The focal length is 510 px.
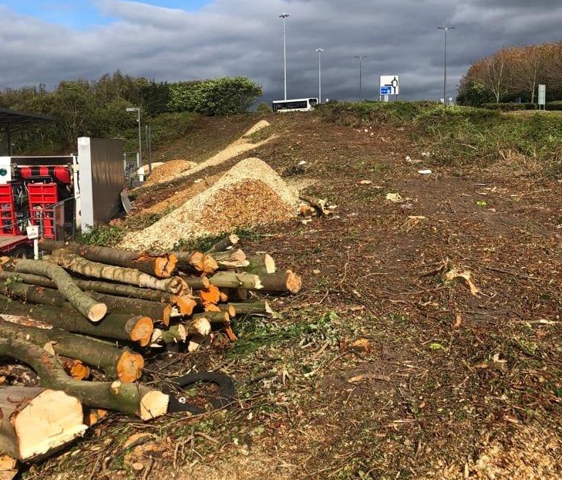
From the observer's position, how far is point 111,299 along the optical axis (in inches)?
186

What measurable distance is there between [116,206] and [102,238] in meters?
2.85

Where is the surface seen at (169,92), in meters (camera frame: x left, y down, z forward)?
(9.44, -12.48, 42.81)

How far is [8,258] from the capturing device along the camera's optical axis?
6.29m

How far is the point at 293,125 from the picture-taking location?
987 inches

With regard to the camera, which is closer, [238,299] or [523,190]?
[238,299]

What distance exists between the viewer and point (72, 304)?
4.64 meters

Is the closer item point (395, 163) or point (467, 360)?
point (467, 360)

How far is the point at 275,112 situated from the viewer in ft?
125

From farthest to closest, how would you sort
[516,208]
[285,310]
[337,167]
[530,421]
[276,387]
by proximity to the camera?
1. [337,167]
2. [516,208]
3. [285,310]
4. [276,387]
5. [530,421]

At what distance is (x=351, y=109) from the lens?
23.8 meters

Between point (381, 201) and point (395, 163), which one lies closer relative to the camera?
point (381, 201)

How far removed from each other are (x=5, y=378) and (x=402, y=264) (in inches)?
183

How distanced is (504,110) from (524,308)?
26.7 m

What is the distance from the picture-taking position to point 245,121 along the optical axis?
35581mm

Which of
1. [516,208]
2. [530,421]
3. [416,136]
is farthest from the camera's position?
[416,136]

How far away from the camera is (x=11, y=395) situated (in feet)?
10.4

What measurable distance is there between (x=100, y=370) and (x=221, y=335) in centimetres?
124

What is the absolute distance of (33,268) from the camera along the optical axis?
213 inches

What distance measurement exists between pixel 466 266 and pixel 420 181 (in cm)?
646

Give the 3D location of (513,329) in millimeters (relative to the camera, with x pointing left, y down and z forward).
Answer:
(-2159, 826, 4709)

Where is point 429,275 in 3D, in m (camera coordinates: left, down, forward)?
(-1.79, 0.42, 6.13)

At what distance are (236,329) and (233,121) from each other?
33.1 metres
